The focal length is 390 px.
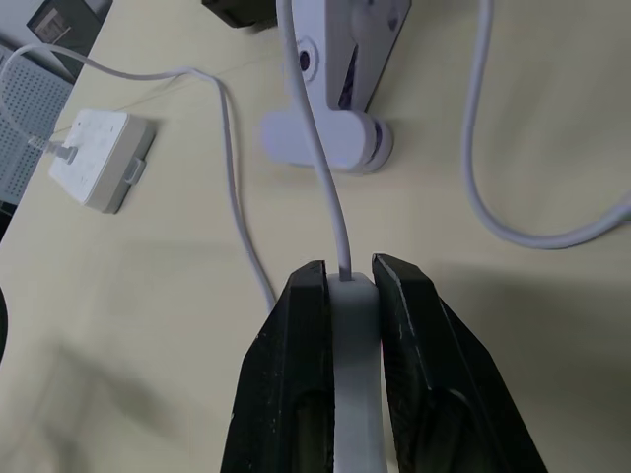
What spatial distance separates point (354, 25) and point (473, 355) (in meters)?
0.157

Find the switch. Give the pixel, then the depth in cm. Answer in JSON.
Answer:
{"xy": [355, 296], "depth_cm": 8.7}

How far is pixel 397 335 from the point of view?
0.238 feet

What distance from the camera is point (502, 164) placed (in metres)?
0.134

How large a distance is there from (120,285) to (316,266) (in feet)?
0.811

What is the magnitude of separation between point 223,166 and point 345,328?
0.634ft

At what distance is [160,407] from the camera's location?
212 mm

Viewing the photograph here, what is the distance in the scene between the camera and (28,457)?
28.5 centimetres

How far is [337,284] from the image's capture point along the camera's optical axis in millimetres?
90

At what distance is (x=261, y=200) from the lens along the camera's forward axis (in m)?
0.217

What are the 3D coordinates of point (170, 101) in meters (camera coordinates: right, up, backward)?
(-0.126, 0.121, -0.348)

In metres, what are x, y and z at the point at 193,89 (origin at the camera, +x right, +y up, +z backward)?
(-0.098, 0.124, -0.327)

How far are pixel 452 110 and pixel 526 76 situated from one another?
0.091ft

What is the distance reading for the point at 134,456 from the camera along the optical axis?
0.691 feet

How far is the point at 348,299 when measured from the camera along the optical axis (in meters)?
0.087

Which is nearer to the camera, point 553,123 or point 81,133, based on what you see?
point 553,123

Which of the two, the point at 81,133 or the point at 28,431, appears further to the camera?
the point at 81,133

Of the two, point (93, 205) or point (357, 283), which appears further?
point (93, 205)
